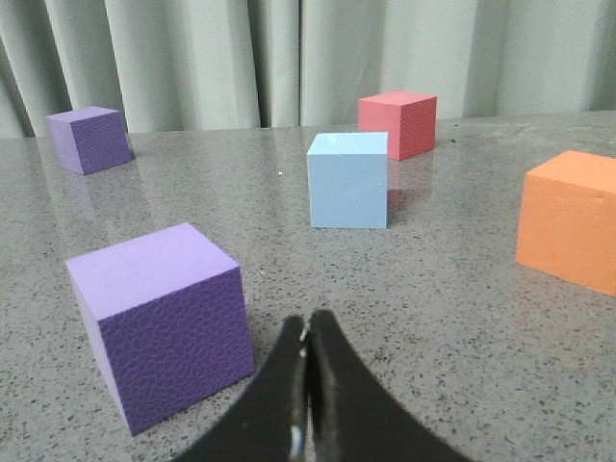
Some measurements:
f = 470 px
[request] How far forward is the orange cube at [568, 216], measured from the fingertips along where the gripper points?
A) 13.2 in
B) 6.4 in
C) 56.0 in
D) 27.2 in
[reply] B)
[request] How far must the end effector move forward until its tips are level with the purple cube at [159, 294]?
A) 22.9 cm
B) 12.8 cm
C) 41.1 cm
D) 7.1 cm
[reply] D)
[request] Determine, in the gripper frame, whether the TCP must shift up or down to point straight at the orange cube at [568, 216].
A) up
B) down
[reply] B)
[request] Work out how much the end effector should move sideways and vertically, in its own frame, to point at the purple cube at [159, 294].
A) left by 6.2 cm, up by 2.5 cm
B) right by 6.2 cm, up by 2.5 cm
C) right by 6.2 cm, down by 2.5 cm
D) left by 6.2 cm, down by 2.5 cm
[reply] D)
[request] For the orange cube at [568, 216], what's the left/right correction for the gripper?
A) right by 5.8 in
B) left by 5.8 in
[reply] A)
